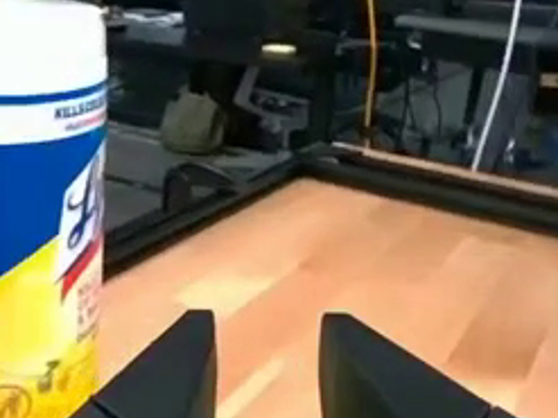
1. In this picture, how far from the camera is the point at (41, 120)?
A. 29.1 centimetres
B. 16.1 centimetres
A
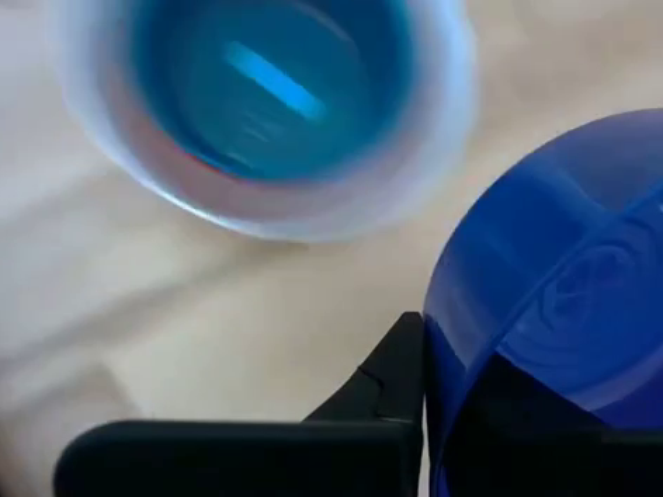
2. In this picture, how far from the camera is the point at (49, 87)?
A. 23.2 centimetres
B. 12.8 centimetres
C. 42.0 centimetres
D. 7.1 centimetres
A
